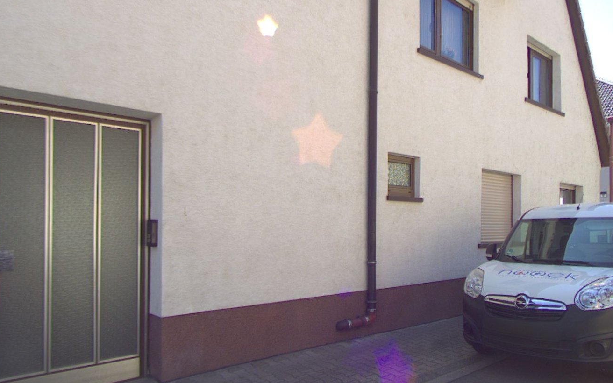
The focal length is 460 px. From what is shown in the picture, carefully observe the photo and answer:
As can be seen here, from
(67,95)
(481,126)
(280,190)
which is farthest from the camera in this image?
(481,126)

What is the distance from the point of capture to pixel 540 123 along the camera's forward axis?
32.3 feet

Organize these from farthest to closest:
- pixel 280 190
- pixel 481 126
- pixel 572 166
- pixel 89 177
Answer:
pixel 572 166, pixel 481 126, pixel 280 190, pixel 89 177

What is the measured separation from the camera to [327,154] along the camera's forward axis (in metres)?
5.84

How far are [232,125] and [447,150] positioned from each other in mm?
4004

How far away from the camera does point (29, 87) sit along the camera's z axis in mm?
3787

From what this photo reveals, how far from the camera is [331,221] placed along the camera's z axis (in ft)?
19.1

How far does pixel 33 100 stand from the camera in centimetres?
400

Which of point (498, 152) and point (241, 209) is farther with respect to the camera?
point (498, 152)

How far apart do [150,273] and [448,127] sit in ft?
16.9

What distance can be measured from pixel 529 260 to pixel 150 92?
451 centimetres

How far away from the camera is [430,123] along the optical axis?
7265 millimetres

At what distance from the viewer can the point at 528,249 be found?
6614 mm

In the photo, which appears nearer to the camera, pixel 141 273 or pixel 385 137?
pixel 141 273

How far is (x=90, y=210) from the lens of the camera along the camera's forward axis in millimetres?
4256

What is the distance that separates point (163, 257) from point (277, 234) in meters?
1.34

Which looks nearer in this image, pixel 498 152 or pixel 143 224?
pixel 143 224

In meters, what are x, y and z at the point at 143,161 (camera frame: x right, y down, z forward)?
(-1.56, -0.27, 4.51)

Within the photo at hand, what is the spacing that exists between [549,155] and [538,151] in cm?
58

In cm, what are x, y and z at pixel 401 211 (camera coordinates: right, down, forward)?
(138, 29, 673)

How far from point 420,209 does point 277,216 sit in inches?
105

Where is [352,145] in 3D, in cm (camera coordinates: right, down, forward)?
(61, -59, 614)

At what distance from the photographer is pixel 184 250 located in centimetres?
453
